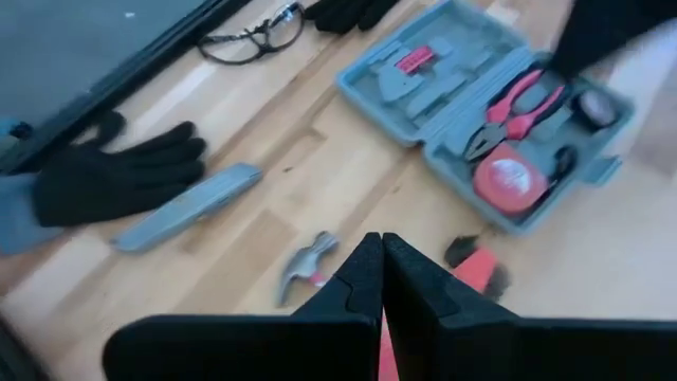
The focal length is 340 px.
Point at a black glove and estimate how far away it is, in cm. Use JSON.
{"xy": [332, 16], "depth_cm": 42.8}
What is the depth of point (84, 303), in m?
0.307
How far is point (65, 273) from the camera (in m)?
0.320
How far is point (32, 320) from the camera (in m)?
0.303
